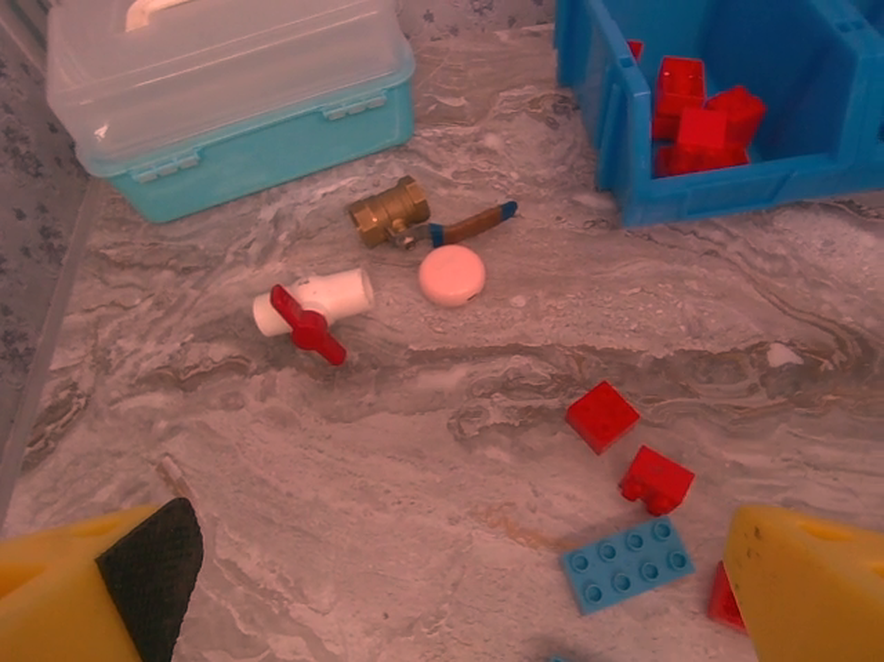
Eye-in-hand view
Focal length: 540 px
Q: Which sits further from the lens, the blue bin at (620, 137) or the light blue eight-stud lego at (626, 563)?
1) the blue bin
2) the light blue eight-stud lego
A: 1
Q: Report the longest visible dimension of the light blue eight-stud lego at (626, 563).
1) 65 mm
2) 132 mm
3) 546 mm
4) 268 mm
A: 1
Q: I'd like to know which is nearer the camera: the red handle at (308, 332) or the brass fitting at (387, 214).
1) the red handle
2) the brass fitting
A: 1
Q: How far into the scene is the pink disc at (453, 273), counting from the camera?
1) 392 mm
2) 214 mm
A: 1
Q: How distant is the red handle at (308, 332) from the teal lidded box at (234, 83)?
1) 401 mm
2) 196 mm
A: 2
